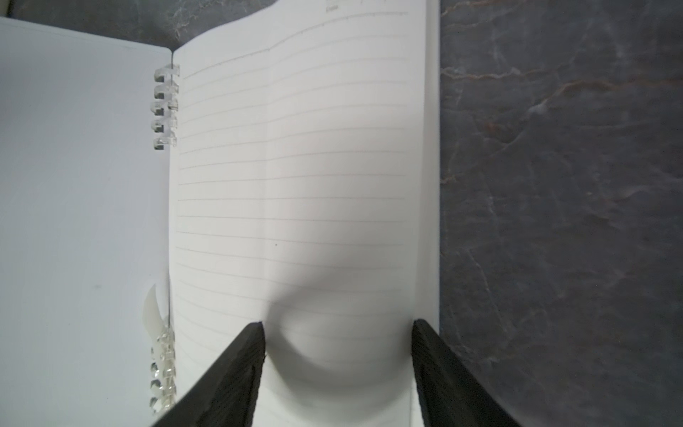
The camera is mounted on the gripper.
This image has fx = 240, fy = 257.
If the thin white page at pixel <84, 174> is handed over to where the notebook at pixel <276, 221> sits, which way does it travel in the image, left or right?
Right

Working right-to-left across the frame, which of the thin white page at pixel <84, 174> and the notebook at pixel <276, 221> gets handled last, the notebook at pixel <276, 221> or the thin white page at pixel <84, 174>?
The thin white page

